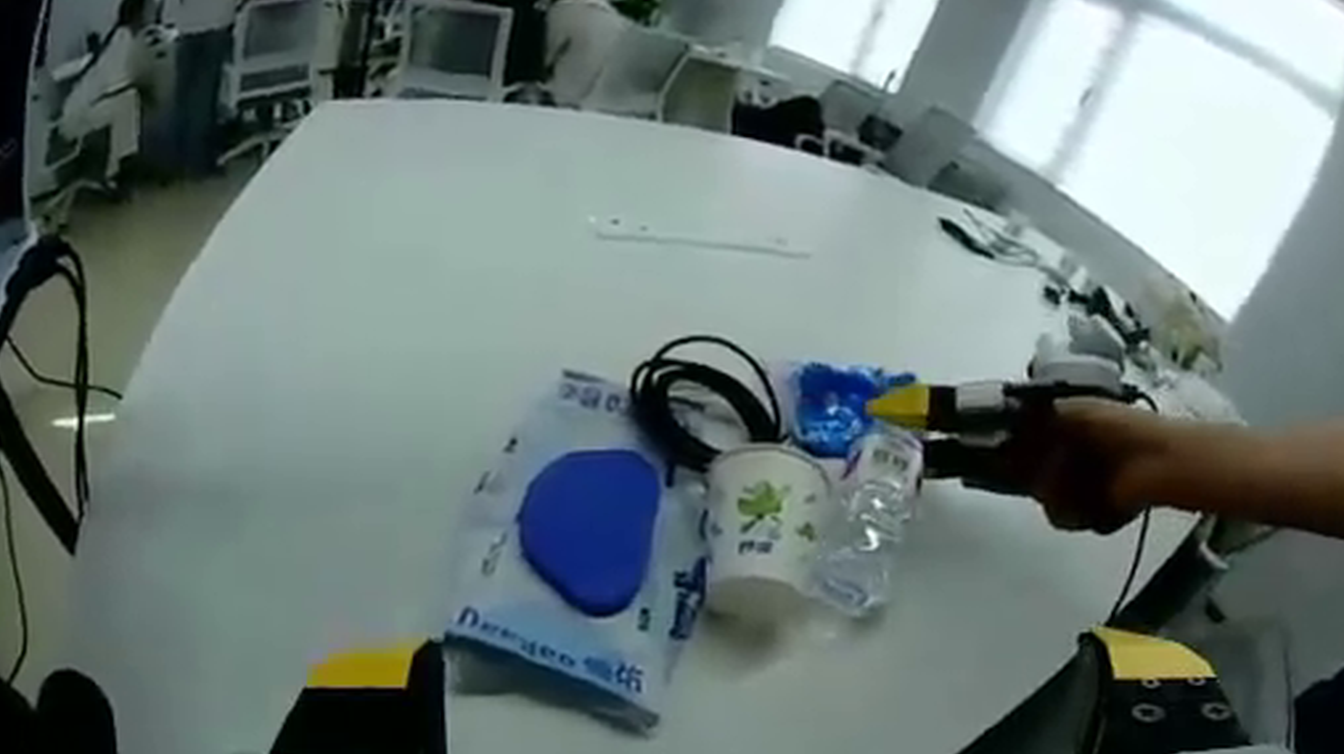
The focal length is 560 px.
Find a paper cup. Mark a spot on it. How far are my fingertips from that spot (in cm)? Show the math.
Where the fingertips would meet: pixel (733, 624), depth ≈ 12.4 cm
Paper cup: pixel (768, 493), depth ≈ 28.9 cm
Ahead = object depth - fingertip depth = 28.9 - 12.4 = 16.5 cm
Right of the fingertips ≈ 1.5 cm
Down from the fingertips ≈ -0.6 cm
Distance = √(ahead² + right² + down²) = √(16.5² + 1.5² + (-0.6)²) = 16.6 cm
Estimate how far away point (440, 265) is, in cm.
44.1
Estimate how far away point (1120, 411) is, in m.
0.30
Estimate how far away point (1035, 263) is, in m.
1.33
